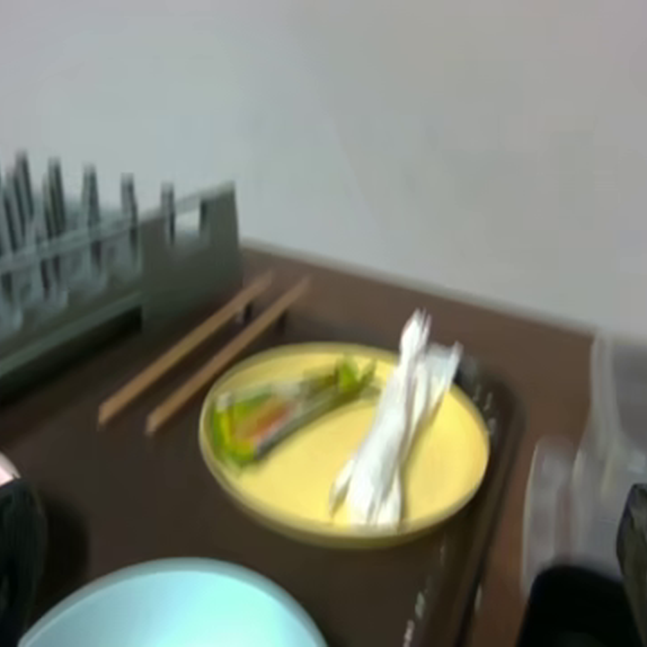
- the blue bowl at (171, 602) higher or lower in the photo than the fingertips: lower
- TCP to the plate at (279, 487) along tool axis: 8 in
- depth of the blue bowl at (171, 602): 9 in
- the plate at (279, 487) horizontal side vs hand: left
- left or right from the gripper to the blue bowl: left
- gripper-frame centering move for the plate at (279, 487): left: 1 in, down: 6 in
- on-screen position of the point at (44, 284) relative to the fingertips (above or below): above
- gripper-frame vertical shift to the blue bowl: down: 5 in
